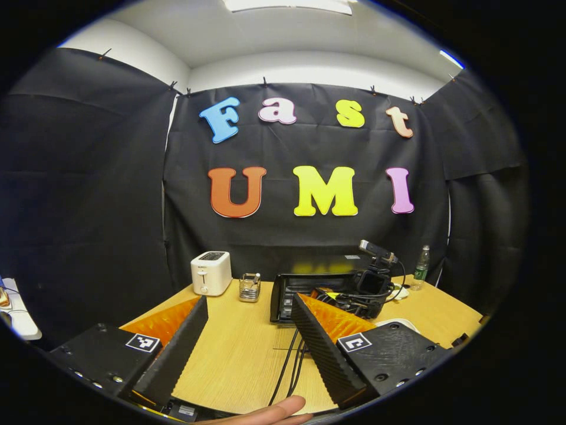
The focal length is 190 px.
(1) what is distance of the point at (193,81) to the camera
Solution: About 110.1 cm.
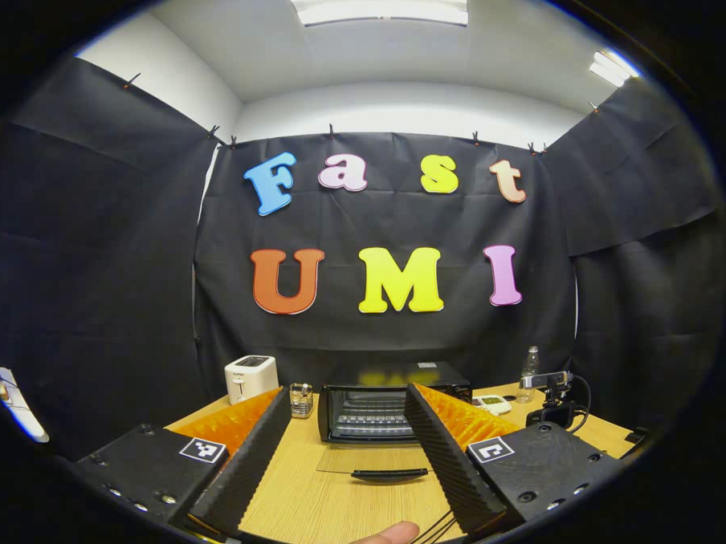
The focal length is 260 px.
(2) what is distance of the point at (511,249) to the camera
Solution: About 99.1 cm.
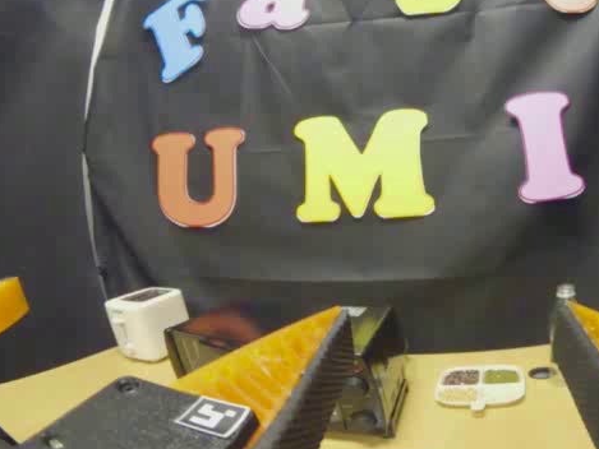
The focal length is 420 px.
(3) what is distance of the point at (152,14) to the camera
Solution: About 123.1 cm.
